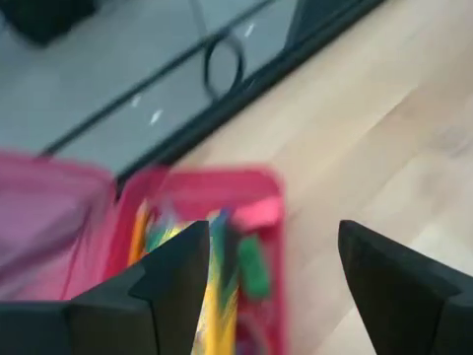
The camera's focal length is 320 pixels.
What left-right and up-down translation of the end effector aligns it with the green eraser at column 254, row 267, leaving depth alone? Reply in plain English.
Depth aside, aligning with the green eraser at column 254, row 267 needs a move of 0.5 centimetres to the left and 8.0 centimetres down.

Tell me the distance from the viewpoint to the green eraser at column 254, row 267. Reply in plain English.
The range from the camera to the green eraser at column 254, row 267 is 22.7 centimetres.

